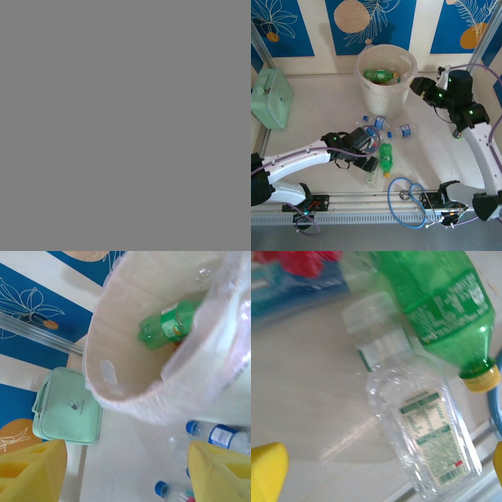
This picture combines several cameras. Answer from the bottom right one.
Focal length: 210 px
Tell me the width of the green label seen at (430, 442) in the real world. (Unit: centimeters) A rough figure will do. In reality, the green label seen at (430, 442) is 3 centimeters wide.
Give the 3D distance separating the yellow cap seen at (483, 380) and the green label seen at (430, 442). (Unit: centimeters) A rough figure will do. The segment joining the yellow cap seen at (483, 380) and the green label seen at (430, 442) has a length of 7 centimeters.
